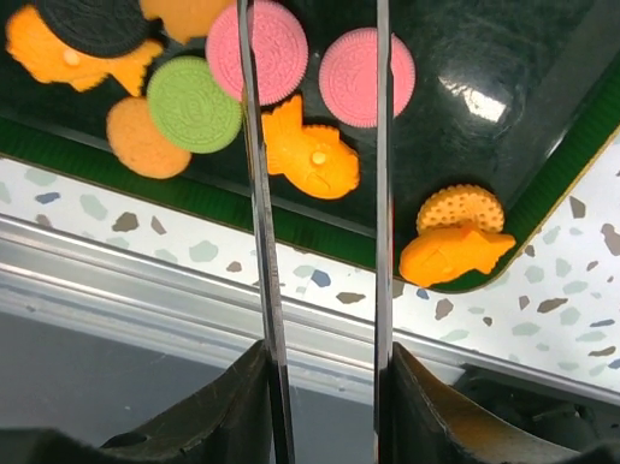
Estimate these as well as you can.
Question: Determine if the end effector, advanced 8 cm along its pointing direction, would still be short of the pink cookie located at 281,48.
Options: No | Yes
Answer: Yes

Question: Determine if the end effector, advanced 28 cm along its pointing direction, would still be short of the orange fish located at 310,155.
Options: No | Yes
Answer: No

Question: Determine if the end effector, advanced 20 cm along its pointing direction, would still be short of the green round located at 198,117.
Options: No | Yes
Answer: No

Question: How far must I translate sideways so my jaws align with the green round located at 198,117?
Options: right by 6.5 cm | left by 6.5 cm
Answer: left by 6.5 cm

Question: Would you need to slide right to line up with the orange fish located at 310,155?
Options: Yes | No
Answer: No

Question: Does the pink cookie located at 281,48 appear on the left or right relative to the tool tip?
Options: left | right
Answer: left

